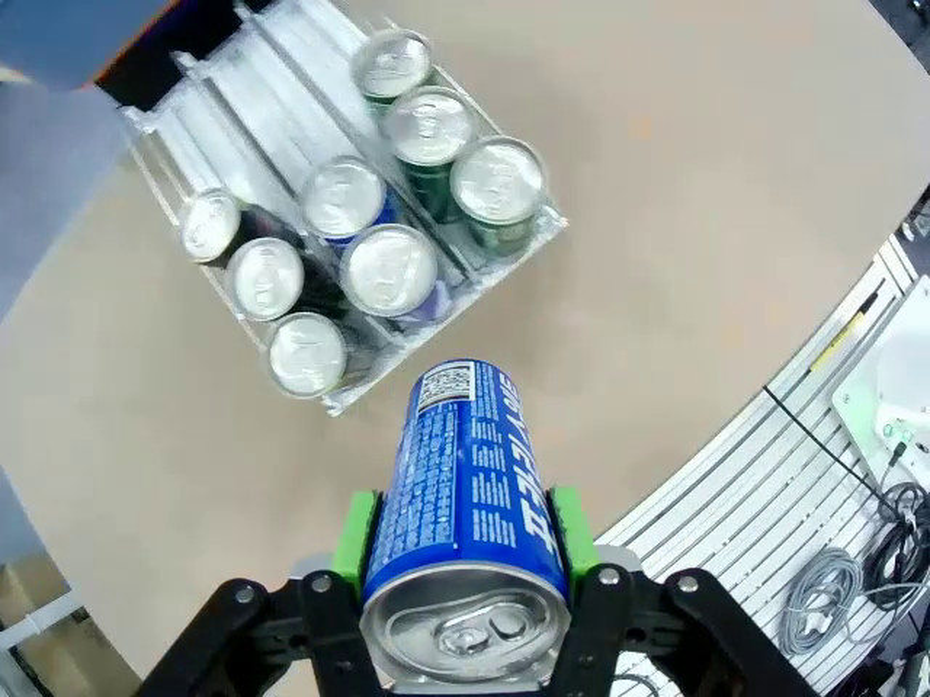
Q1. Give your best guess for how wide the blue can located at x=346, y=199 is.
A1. 0.050 m

